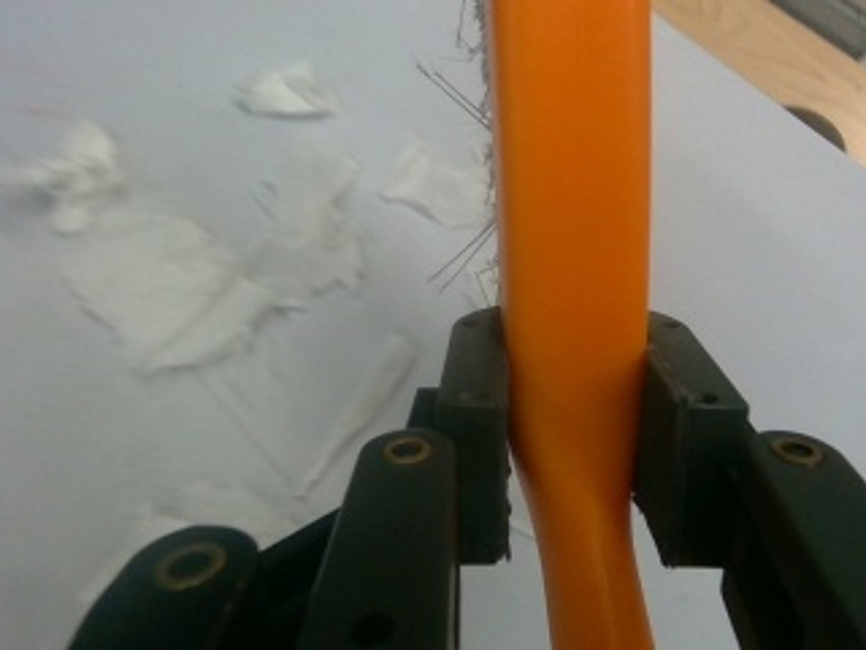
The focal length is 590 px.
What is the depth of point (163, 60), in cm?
27.4
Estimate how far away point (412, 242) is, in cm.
24.7
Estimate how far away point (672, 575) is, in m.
0.20
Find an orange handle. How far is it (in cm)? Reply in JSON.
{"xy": [566, 44], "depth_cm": 7.7}
